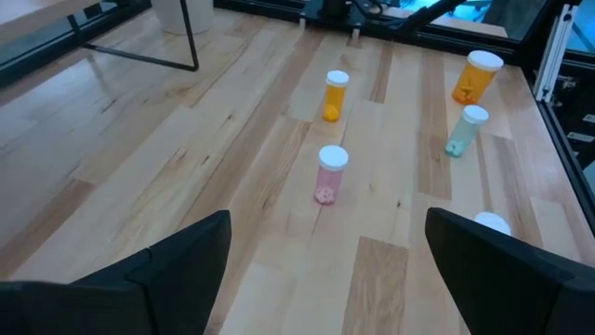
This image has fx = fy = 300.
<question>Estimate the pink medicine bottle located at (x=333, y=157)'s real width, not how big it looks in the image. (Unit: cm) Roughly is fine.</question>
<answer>2 cm</answer>
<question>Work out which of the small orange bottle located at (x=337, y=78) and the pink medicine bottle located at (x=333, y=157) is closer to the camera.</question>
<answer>The pink medicine bottle</answer>
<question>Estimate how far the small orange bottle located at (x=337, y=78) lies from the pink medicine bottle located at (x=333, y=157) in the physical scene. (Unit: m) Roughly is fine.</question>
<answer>0.14 m</answer>
